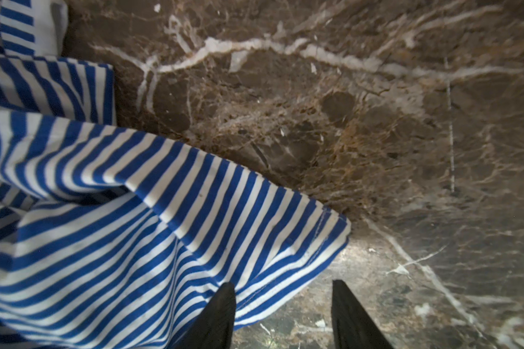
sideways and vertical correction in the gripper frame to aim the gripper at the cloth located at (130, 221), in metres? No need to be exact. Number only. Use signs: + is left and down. +0.08, -0.02
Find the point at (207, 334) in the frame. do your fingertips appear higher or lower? higher
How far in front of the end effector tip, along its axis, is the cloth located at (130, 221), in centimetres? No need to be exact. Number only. 2
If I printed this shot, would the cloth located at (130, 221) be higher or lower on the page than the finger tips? higher
